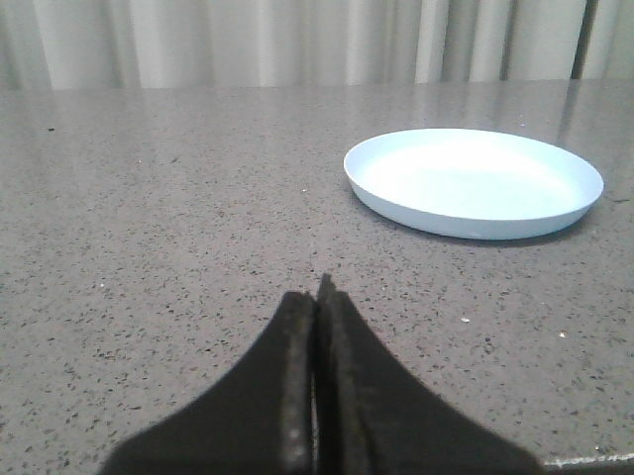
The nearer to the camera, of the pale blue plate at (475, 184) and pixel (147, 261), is pixel (147, 261).
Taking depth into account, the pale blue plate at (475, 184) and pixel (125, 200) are 26.9 centimeters apart.
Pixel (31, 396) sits 19.6 centimeters from the camera.
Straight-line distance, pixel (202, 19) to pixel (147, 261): 52.0 centimeters.
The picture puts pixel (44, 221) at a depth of 33.3 centimeters.
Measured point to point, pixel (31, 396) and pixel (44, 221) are 16.9 centimeters apart.
